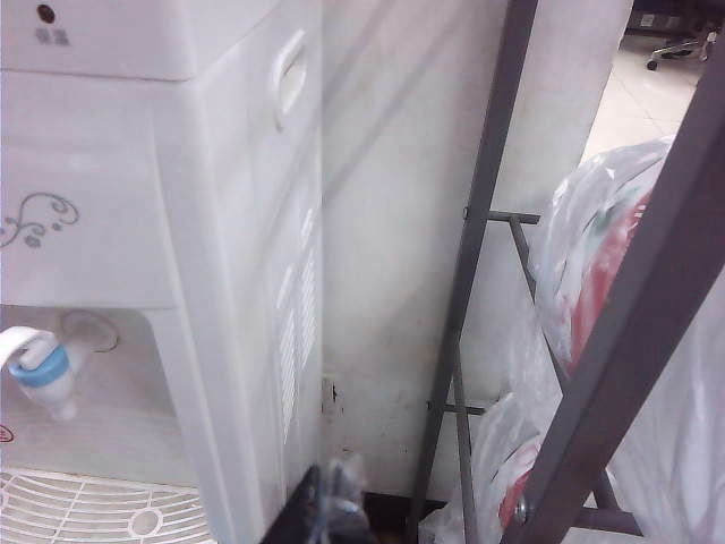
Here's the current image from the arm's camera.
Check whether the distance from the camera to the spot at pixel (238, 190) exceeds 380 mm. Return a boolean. False
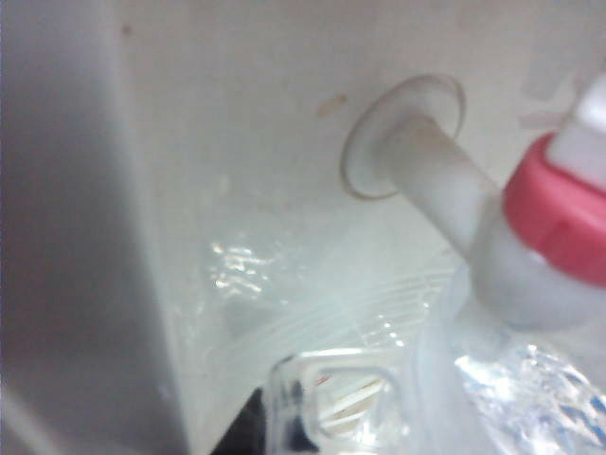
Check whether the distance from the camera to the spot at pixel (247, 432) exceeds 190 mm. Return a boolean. False
